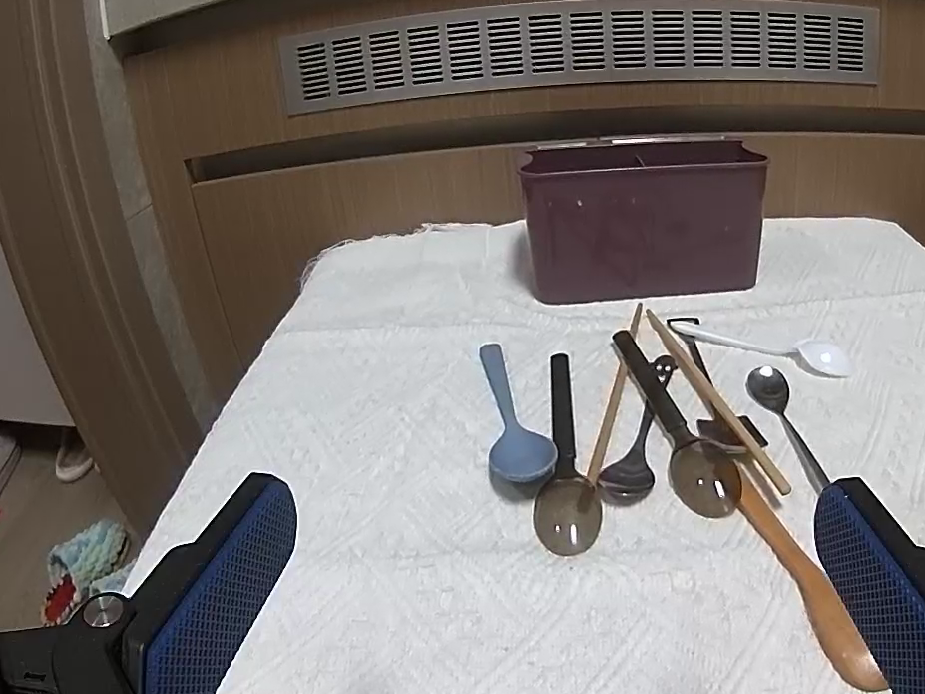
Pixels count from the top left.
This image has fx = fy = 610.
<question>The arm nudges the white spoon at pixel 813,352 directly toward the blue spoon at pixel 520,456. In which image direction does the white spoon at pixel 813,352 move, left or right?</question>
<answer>left</answer>
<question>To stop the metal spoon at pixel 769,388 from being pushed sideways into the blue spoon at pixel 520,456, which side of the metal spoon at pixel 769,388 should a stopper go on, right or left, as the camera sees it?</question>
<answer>left</answer>
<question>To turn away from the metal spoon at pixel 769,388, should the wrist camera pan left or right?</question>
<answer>left</answer>
